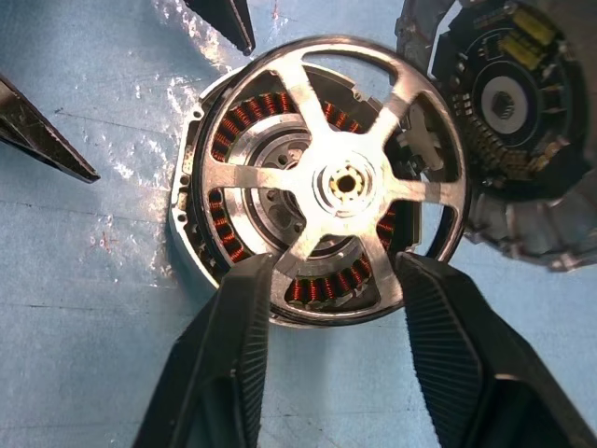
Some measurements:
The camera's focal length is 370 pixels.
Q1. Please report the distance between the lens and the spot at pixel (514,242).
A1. 108 millimetres or so.

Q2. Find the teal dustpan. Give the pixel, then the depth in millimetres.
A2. I can't answer that: there isn't a teal dustpan in the photo.

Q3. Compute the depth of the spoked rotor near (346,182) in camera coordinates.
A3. About 98 millimetres from the camera.

